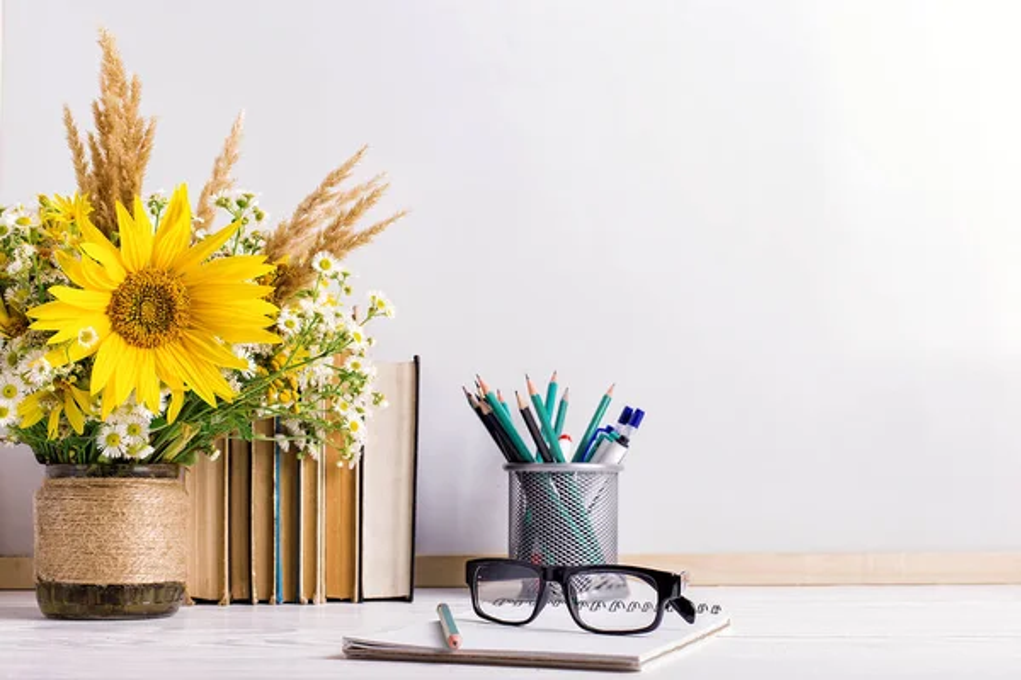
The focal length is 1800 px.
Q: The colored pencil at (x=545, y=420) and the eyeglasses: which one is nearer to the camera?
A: The eyeglasses.
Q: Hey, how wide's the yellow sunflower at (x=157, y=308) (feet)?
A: 0.5 feet.
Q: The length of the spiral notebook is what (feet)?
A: 0.7 feet.
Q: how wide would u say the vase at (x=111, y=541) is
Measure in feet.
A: 0.4 feet.
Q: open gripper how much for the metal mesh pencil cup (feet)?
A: 0.3 feet.
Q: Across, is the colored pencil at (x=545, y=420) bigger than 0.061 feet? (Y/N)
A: N.
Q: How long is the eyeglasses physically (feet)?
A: 0.5 feet.
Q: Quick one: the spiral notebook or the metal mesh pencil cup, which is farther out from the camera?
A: The metal mesh pencil cup.
